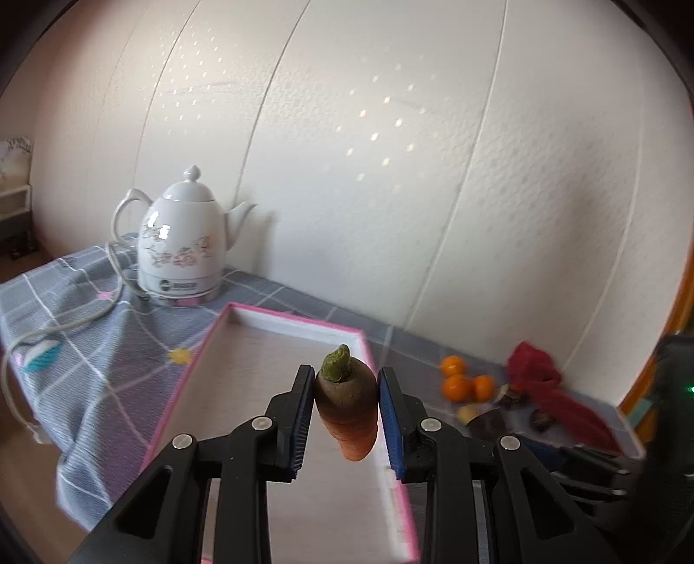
<question>Verify: the shallow pink-rimmed white tray located at <277, 319> has smaller depth from the camera than the green stub located at <336, 365>.</question>
<answer>No.</answer>
<question>So how far is the green stub located at <336, 365> from the shallow pink-rimmed white tray located at <277, 319>? A rough figure will do.</question>
<answer>The green stub located at <336, 365> and the shallow pink-rimmed white tray located at <277, 319> sit about 10 inches from each other.</answer>
<question>i need the depth for the point at <463, 269>
A rough figure will do.</question>
<answer>The camera sees the point at <463, 269> at a depth of 17 inches.</answer>
<question>What's the depth of the point at <522, 342> in this frame? A rough figure will do.</question>
<answer>The distance from the camera to the point at <522, 342> is 17 inches.</answer>
<question>distance from camera to the point at <121, 257>? A rough figure will do.</question>
<answer>The point at <121, 257> sits 15 inches from the camera.</answer>
<question>Is it the point at <208, 95> or the point at <529, 158> that's farther from the camera?</question>
<answer>Comparing how far the point at <208, 95> and the point at <529, 158> are from the camera, the farther is the point at <208, 95>.</answer>
